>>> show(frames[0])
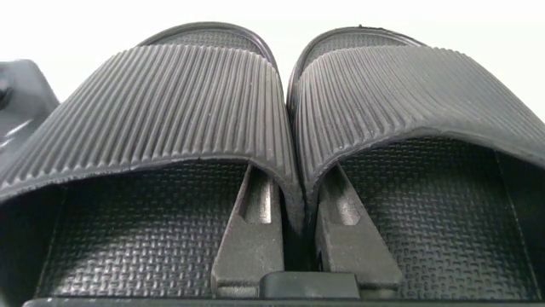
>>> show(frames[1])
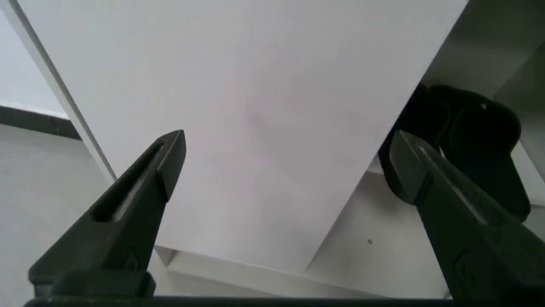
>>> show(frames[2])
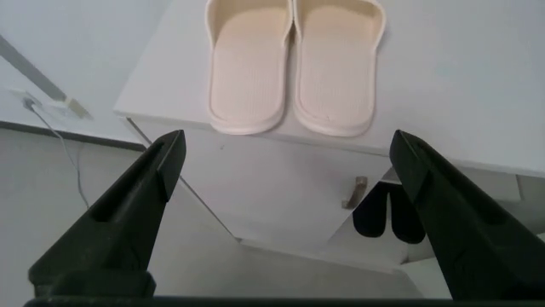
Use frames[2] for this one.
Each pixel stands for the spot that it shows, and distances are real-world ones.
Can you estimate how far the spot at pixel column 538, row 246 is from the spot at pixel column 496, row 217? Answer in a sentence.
Taking depth into account, the spot at pixel column 496, row 217 and the spot at pixel column 538, row 246 are 1.1 cm apart.

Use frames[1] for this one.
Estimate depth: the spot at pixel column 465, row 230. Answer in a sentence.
The z-distance from the camera to the spot at pixel column 465, row 230 is 7.7 cm.

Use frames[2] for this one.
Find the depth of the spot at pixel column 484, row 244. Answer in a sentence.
The camera is separated from the spot at pixel column 484, row 244 by 6.9 cm.

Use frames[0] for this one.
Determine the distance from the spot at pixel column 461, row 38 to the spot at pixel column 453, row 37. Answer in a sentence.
The spot at pixel column 461, row 38 and the spot at pixel column 453, row 37 are 0.9 cm apart.

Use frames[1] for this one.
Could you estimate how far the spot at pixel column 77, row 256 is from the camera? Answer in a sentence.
The distance from the camera to the spot at pixel column 77, row 256 is 6.4 cm.

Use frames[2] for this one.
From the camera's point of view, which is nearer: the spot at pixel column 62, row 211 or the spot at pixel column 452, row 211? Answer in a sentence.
Out of the spot at pixel column 62, row 211 and the spot at pixel column 452, row 211, closest to the camera is the spot at pixel column 452, row 211.

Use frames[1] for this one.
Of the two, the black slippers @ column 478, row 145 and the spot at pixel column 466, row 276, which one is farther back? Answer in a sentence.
Between the black slippers @ column 478, row 145 and the spot at pixel column 466, row 276, the more distant from the lens is the black slippers @ column 478, row 145.

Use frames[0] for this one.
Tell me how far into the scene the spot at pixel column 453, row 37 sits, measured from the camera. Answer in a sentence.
The spot at pixel column 453, row 37 appears at a camera distance of 34.5 cm.

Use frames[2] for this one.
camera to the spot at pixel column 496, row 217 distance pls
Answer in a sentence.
The z-distance from the camera to the spot at pixel column 496, row 217 is 7.7 cm.

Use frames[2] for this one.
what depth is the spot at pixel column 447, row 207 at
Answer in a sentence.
The photo places the spot at pixel column 447, row 207 at a depth of 8.5 cm.

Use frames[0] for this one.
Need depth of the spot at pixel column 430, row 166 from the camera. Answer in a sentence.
The estimated depth of the spot at pixel column 430, row 166 from the camera is 10.9 cm.

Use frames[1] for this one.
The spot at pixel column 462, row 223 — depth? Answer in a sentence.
The range from the camera to the spot at pixel column 462, row 223 is 7.8 cm.

